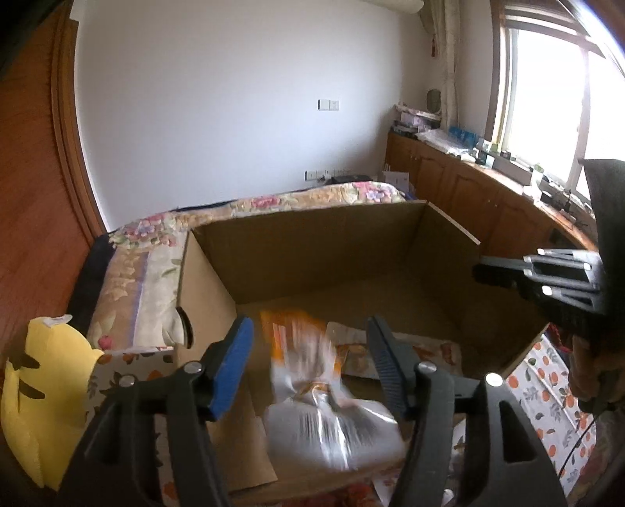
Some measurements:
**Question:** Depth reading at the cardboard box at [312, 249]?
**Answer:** ~28.6 centimetres.

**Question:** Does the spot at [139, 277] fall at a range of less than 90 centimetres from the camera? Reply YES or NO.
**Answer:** YES.

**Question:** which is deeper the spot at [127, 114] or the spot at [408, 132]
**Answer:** The spot at [408, 132].

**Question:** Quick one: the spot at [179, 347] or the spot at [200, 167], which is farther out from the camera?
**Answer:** The spot at [200, 167].

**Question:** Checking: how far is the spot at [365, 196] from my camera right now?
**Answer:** ~116.2 centimetres.

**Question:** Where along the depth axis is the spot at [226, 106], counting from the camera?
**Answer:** ~136.0 centimetres.

